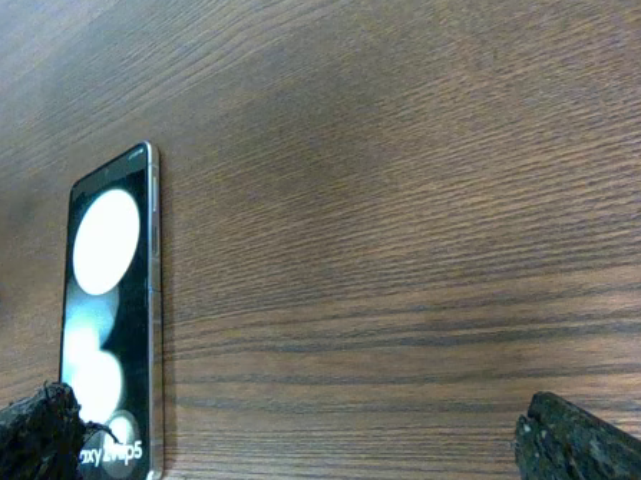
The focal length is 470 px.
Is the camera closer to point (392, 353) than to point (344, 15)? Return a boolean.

True

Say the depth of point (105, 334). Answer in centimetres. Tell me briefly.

22 cm or so.

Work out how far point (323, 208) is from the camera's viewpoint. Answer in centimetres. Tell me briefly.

About 18 cm from the camera.

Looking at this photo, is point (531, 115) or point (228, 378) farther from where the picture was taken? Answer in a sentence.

My answer is point (228, 378).

